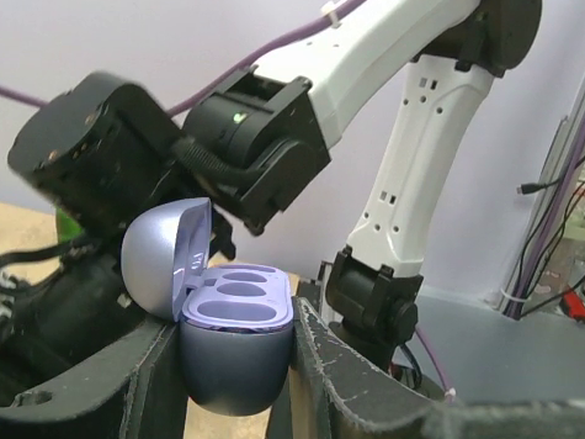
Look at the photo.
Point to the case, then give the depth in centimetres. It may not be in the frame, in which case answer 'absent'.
(234,339), 10.4 centimeters
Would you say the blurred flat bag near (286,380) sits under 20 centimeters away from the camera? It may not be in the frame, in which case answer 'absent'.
absent
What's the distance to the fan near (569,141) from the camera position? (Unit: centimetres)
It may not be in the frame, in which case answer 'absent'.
absent
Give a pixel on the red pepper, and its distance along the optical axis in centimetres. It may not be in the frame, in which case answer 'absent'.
absent
